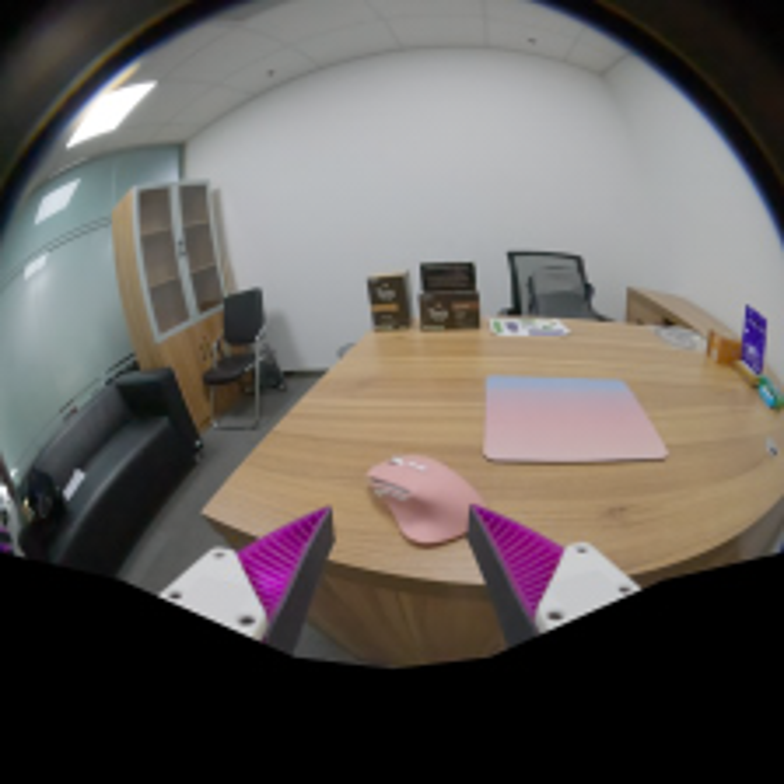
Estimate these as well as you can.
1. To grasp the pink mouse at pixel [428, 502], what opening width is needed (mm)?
Roughly 65 millimetres.
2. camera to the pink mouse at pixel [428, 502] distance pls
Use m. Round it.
Roughly 0.25 metres.
